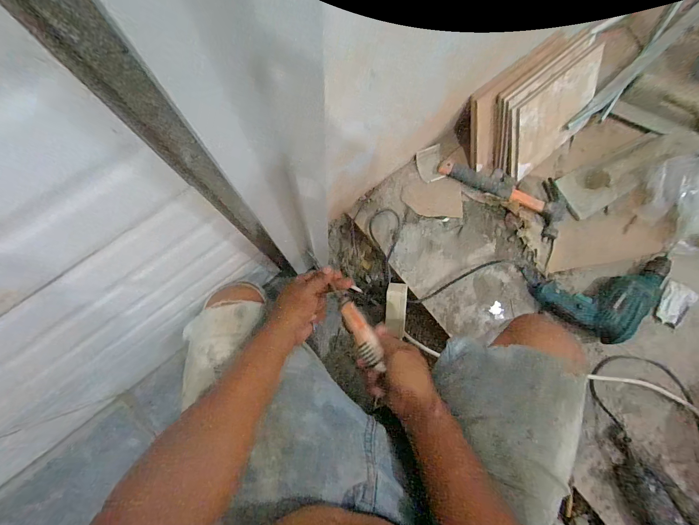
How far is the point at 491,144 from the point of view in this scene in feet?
2.24

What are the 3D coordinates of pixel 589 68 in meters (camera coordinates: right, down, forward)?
(0.503, -0.405, 0.666)

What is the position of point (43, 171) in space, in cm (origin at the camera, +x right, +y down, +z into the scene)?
(-14.9, -4.5, 15.5)

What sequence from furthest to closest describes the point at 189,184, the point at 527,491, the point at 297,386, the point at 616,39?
the point at 616,39 → the point at 297,386 → the point at 527,491 → the point at 189,184

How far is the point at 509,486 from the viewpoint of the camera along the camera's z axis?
0.34 m

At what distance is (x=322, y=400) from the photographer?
0.42 meters

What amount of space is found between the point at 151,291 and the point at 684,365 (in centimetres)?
100.1

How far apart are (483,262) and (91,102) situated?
2.319ft

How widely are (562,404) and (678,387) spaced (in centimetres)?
55.5

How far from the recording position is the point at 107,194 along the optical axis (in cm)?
19.5

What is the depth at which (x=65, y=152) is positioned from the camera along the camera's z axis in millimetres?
155

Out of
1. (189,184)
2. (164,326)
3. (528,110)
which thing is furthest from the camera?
(528,110)

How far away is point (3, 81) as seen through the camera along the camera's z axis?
11.7cm

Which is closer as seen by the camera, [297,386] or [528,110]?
[297,386]

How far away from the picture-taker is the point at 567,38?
0.63 meters

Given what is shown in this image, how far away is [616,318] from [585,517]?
41.0 centimetres

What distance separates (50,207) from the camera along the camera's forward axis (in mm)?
176

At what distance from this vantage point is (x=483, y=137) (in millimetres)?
675

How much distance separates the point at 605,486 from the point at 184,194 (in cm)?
91.2

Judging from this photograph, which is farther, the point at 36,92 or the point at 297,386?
the point at 297,386

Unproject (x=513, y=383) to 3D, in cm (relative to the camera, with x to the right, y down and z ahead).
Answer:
(19.6, 14.4, 37.8)

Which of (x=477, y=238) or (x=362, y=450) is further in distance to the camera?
(x=477, y=238)

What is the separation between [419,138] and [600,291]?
0.52 metres
